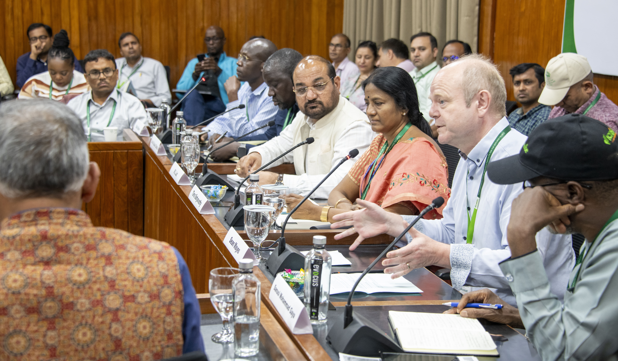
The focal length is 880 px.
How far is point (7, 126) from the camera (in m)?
1.53
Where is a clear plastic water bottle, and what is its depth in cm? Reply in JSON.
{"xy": [246, 310], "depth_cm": 184.6}
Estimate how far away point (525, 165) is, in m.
1.92
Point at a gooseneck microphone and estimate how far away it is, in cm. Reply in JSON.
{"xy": [361, 324], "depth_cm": 182.7}
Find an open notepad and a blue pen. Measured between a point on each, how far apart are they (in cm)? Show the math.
Open notepad: at (441, 333), depth ≈ 192.6 cm
Blue pen: at (475, 305), depth ≈ 205.0 cm
Gap in the image plane ≈ 10.8 cm
Depth gap = 205.0 − 192.6 = 12.4 cm
Total distance = √(gap in the image plane² + depth gap²) = √(10.8² + 12.4²) = 16.4 cm
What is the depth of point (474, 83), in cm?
255.1
